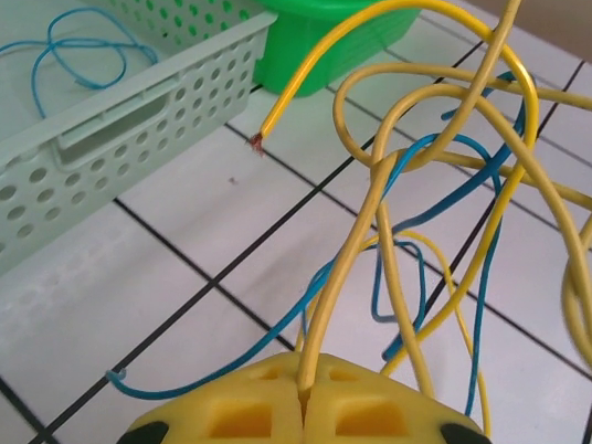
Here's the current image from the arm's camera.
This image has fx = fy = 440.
The distance from the camera to point 60,368 comes out to 200 mm.
The distance between the lens and point 481,393 is 226 mm.
Out of point 278,306 and point 388,106, closest to the camera is point 278,306.
